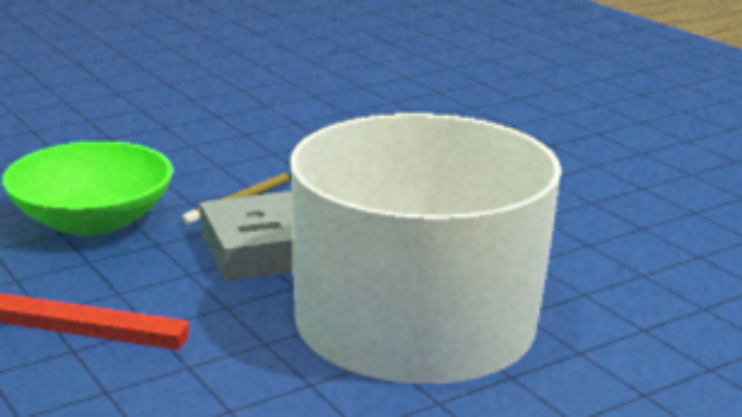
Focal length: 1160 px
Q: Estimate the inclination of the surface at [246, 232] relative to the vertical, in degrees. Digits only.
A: 86
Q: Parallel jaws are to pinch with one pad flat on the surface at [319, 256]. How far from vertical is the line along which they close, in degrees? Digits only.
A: 89
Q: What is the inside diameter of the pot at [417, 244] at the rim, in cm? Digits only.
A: 16.1
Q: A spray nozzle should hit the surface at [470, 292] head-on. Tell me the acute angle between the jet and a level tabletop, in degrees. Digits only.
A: 1
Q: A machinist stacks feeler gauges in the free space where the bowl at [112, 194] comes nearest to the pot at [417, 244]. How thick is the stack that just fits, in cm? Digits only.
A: 14.0
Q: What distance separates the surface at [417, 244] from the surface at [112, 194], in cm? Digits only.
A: 36.1
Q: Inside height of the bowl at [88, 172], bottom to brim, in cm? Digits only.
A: 3.3
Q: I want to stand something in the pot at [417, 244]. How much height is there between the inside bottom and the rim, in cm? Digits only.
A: 10.5
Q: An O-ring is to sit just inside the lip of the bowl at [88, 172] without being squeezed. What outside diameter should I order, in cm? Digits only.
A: 12.4
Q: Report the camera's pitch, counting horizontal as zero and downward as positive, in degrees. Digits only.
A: 25
